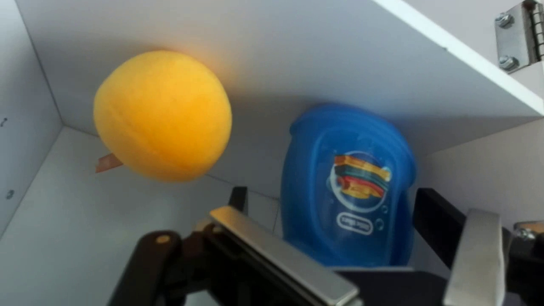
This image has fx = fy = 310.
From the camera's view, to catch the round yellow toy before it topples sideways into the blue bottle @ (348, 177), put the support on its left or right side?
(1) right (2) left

1

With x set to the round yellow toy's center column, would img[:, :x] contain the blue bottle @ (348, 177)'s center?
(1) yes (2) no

2

